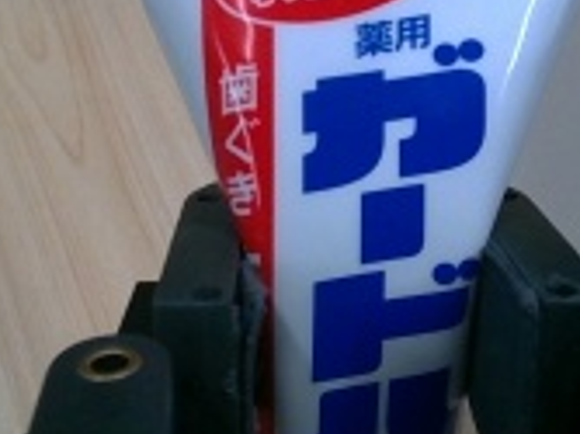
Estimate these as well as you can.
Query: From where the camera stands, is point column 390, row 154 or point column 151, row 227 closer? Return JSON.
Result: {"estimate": "point column 390, row 154"}
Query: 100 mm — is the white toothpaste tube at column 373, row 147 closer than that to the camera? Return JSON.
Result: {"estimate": true}
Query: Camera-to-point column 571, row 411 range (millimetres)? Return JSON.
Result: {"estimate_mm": 76}
